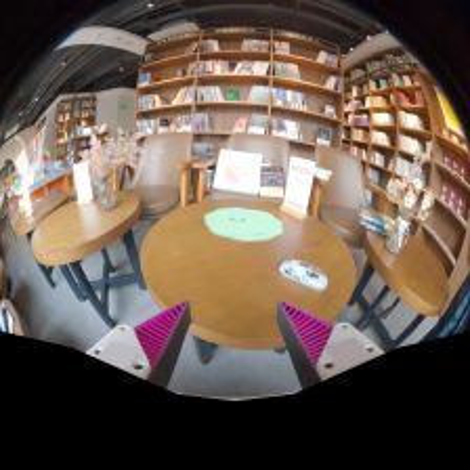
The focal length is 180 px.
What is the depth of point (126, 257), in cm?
120.4
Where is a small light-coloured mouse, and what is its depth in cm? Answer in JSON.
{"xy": [303, 273], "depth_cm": 37.4}
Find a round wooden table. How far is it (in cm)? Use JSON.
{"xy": [200, 263], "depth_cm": 41.4}
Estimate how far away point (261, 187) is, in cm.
115.6
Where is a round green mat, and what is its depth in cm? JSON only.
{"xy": [244, 225], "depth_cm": 58.2}
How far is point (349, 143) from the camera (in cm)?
314.6
